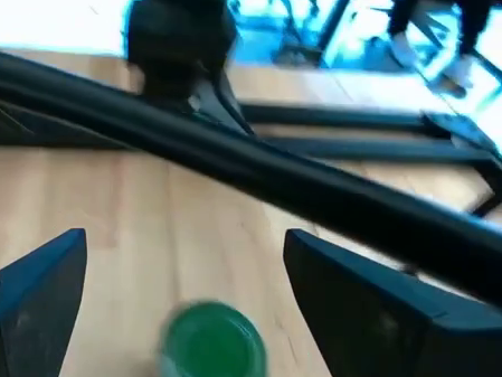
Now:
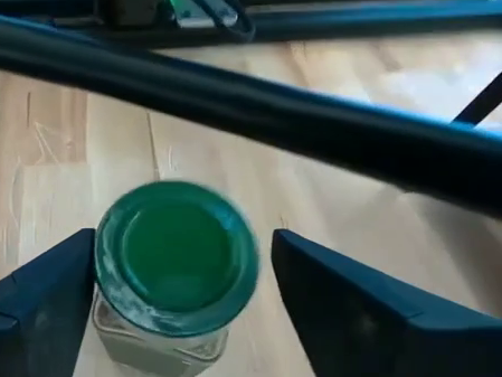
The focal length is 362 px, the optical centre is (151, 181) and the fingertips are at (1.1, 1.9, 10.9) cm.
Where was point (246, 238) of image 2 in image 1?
[264, 353]
